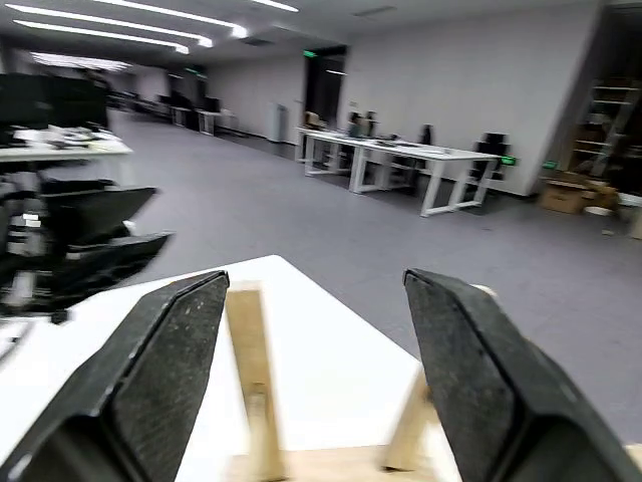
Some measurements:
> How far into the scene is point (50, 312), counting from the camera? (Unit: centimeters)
18.5 centimeters or so.
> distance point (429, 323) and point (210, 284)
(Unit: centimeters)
Approximately 6.3 centimeters.
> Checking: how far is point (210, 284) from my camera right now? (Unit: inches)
Roughly 3.5 inches from the viewpoint.
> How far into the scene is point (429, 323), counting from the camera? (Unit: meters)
That's 0.084 meters.
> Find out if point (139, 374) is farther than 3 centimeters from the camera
yes
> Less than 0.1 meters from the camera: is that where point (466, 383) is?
yes
